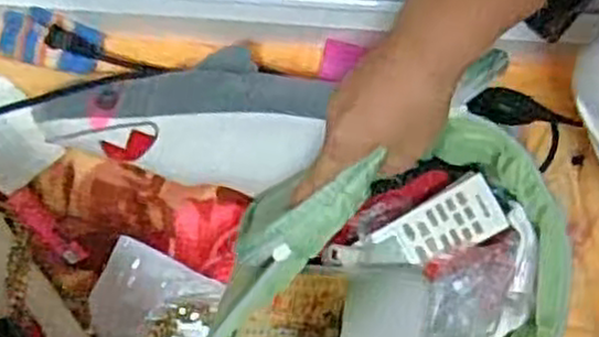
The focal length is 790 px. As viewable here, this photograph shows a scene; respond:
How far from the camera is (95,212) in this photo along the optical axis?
717 millimetres

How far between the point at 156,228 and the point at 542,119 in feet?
1.225

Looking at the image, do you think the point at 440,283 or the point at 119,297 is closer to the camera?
the point at 440,283

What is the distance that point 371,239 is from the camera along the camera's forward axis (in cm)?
57.5

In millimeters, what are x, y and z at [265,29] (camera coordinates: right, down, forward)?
(-29, -124, 739)

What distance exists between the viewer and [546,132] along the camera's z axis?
0.743 m

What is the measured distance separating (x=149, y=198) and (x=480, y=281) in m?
0.319

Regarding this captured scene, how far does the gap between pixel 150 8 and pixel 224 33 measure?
6.7 cm

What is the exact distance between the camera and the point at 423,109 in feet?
1.510

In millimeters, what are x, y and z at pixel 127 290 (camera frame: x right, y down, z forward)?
(-146, 106, 694)

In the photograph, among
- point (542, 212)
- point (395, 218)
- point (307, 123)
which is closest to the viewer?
point (542, 212)

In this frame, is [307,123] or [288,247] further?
[307,123]

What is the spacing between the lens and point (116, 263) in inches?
27.63

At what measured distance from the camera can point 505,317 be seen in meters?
0.541

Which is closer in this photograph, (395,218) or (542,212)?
(542,212)

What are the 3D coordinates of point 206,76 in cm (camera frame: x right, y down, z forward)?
(-7.7, -7.7, 70.4)

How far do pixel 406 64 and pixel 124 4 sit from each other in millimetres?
373

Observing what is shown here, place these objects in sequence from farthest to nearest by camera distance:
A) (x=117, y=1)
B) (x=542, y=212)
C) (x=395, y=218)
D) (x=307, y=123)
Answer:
(x=117, y=1)
(x=307, y=123)
(x=395, y=218)
(x=542, y=212)

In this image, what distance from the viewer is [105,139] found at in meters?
0.695

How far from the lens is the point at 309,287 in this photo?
0.575m

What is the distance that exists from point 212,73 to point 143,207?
0.132 metres

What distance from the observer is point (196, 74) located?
2.316ft

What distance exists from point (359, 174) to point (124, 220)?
0.936 feet
